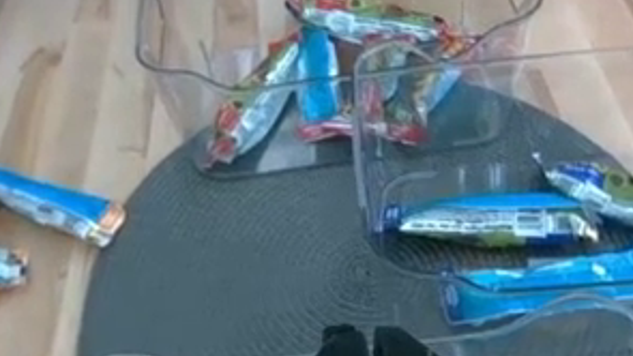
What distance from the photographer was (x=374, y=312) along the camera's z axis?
42.2 centimetres

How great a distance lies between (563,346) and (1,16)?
0.595 metres

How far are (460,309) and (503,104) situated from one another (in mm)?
192

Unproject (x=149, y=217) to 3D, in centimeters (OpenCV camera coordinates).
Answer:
(-11.8, 2.9, 49.3)

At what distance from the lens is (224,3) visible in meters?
0.662

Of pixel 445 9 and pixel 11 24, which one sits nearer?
pixel 445 9

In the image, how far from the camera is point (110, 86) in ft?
1.965

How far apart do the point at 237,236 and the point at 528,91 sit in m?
0.248

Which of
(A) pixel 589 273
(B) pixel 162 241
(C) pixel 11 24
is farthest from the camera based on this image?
(C) pixel 11 24

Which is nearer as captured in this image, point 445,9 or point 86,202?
point 86,202

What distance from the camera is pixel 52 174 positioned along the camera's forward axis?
21.02 inches

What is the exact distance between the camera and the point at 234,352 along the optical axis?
16.32 inches

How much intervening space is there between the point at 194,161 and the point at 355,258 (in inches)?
5.96

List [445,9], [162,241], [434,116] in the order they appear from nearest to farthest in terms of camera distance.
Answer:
[162,241], [434,116], [445,9]

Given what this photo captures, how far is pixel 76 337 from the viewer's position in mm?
434

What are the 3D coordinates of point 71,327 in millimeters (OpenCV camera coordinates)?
(-157, 96, 439)

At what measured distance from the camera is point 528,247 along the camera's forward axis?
429mm

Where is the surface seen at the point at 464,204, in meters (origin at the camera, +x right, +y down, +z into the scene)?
(0.092, 0.017, 0.437)

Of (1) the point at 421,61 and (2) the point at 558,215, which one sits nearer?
(2) the point at 558,215

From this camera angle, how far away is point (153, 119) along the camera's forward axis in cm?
56.5

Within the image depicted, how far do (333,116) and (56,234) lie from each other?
216 millimetres

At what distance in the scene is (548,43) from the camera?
1.881 feet

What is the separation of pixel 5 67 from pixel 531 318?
0.502 meters
